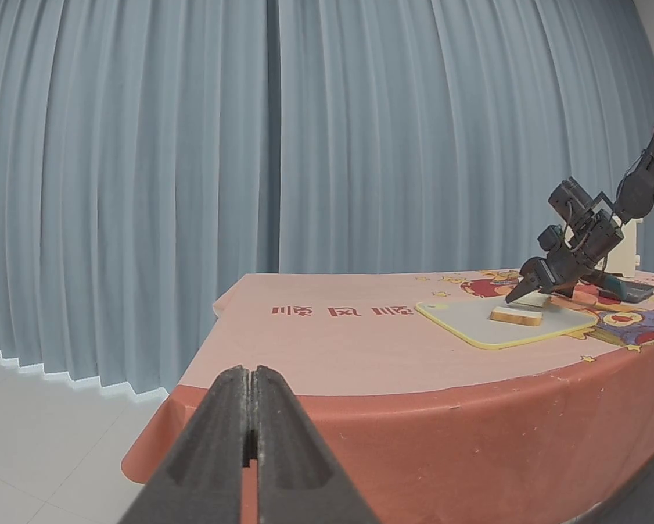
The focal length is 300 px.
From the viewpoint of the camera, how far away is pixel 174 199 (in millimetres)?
1163

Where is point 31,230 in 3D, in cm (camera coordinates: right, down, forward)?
(-144.7, -11.3, 104.4)

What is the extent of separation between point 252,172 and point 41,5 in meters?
1.714

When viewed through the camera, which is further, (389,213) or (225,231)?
(389,213)

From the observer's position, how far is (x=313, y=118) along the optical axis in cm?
124.2

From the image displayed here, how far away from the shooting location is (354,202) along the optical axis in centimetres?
133.0

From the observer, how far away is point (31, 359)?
44.39 inches

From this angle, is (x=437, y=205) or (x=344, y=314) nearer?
(x=344, y=314)

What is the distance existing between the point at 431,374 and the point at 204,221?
1126 mm

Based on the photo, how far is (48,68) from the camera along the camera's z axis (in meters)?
0.926

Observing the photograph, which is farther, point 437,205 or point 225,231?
point 437,205

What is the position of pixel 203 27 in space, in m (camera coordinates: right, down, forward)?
(-0.520, -1.098, 1.079)

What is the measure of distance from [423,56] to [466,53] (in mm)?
262

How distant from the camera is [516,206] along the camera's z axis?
150.1 centimetres

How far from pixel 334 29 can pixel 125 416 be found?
199.1 cm

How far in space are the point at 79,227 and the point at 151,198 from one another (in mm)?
401

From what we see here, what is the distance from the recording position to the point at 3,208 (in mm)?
985

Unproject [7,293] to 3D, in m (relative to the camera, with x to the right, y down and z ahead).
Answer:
(-1.665, 0.251, 1.054)

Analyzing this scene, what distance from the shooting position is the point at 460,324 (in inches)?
17.39

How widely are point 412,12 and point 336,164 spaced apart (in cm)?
93.1

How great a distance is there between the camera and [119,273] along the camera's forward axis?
1185 mm
